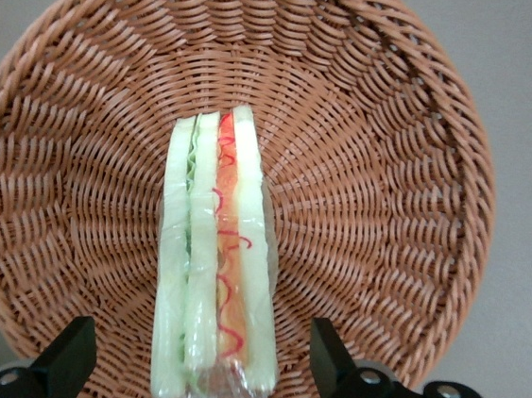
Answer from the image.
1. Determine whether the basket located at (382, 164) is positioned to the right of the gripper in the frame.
Yes.
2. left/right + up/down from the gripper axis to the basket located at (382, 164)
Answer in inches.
Right: 4.3 in, up: 2.6 in.
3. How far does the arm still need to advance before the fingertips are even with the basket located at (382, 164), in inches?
3.3 in.
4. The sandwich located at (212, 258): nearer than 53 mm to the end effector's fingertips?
Yes.
